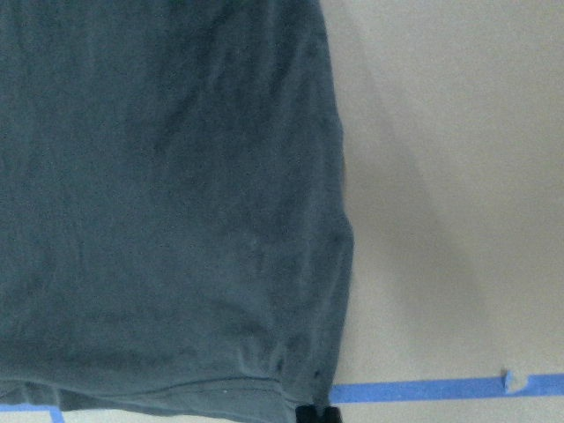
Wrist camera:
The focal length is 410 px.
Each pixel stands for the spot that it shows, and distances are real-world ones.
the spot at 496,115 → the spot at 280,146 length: 9.1 cm
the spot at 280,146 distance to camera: 18.9 cm
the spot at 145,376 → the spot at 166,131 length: 13.4 cm
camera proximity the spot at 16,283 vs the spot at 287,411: the spot at 287,411
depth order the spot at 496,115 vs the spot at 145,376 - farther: the spot at 145,376
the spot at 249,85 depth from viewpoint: 18.9 cm
